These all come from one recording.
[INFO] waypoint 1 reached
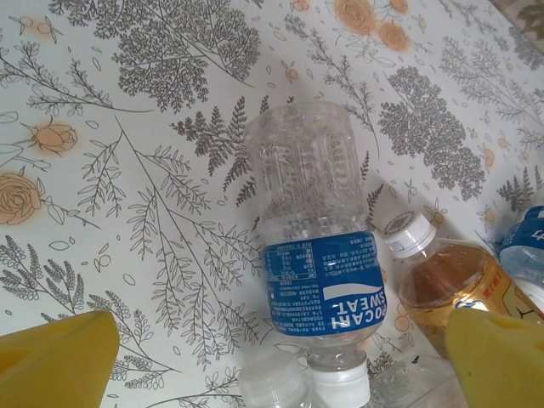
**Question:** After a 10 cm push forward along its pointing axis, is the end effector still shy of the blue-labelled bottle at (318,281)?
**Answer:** No

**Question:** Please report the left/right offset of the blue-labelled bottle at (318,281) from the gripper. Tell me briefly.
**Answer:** Probably 1.9 cm to the right.

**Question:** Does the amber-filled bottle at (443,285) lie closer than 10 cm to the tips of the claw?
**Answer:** No

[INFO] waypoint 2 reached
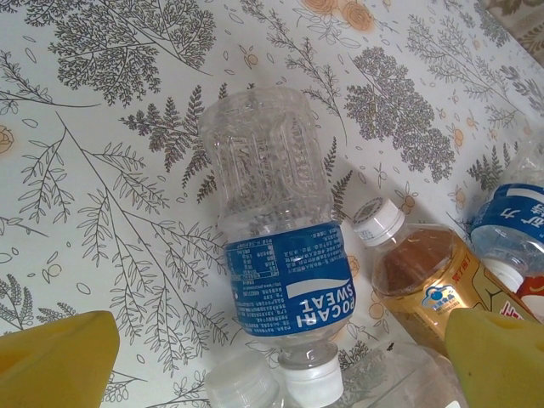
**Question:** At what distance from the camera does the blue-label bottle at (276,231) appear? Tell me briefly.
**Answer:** Maybe 15.4 cm.

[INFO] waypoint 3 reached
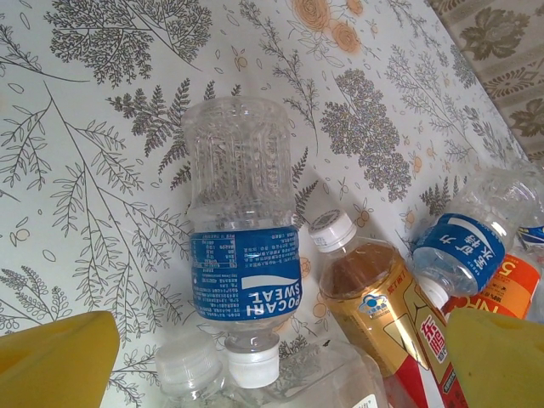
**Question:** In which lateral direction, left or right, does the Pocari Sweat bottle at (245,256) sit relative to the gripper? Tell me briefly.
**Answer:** Left, I think.

